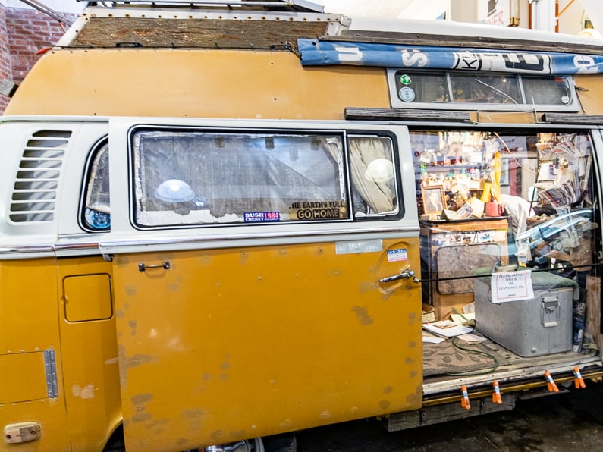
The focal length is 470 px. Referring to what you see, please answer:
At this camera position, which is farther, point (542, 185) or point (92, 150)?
point (542, 185)

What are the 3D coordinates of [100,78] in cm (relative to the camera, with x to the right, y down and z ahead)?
(-99, -75, 267)

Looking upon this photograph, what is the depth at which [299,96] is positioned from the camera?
2738mm

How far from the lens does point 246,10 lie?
3.10 m

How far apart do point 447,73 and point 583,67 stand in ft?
3.36

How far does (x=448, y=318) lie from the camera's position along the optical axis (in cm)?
503

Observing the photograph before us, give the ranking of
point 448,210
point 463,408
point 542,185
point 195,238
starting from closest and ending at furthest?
point 195,238
point 463,408
point 542,185
point 448,210

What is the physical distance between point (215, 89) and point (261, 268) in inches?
39.2

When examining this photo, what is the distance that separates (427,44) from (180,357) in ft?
7.73

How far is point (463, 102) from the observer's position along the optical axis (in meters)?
2.90

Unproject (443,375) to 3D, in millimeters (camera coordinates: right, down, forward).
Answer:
(1002, 1047, 3169)

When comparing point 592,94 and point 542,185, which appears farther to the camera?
point 542,185

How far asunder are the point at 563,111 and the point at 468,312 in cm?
271

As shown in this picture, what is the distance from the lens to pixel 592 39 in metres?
3.15

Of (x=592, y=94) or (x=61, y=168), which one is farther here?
(x=592, y=94)

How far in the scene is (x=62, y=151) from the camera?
101 inches

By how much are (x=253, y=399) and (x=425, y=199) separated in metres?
4.14

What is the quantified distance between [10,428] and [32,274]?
29.7 inches

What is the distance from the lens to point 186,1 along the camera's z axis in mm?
2965

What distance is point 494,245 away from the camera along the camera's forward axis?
5640 mm

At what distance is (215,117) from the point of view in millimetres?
2631

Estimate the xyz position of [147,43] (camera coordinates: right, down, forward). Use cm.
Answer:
(-81, -100, 283)

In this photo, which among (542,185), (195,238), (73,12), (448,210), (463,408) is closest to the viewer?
(195,238)
